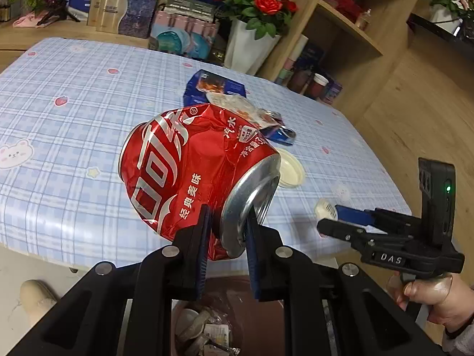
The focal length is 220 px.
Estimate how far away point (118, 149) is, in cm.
29.4
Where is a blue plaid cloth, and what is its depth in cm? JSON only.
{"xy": [68, 118], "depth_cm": 29.0}
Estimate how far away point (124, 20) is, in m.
0.64
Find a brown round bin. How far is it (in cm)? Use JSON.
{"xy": [256, 323], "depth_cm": 42.5}
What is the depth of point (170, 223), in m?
0.13
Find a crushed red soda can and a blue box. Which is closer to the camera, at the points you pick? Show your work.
Crushed red soda can: at (182, 160), depth ≈ 12.9 cm
Blue box: at (202, 82), depth ≈ 48.4 cm
Compare the depths: 12.9 < 48.4
Answer: crushed red soda can
